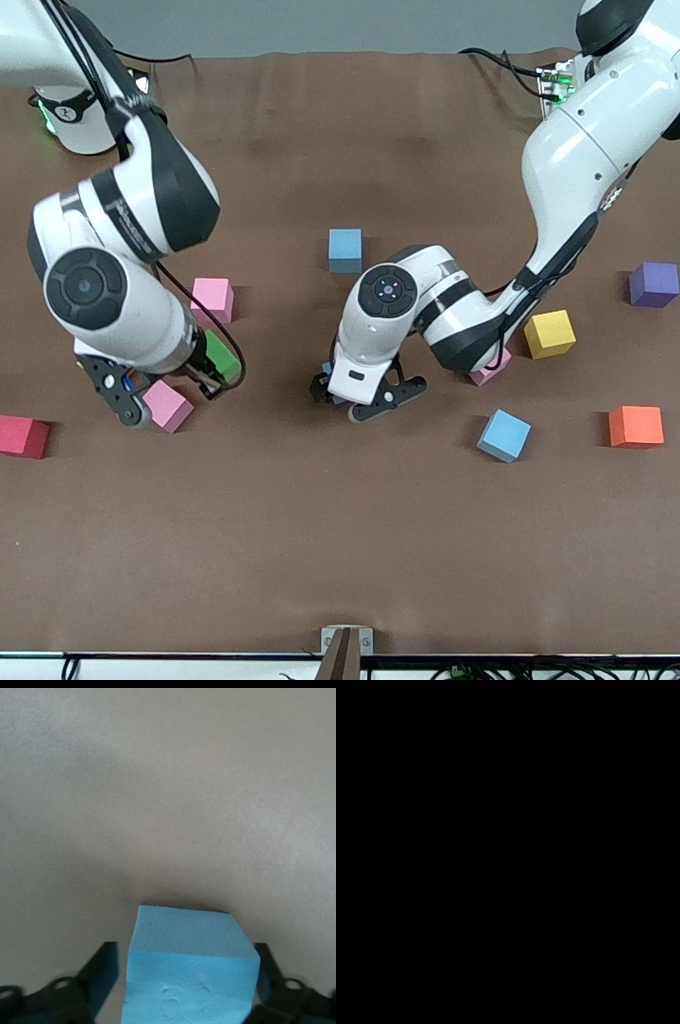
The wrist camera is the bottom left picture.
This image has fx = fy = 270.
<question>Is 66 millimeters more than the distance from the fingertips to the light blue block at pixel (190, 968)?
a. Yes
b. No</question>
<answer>a.</answer>
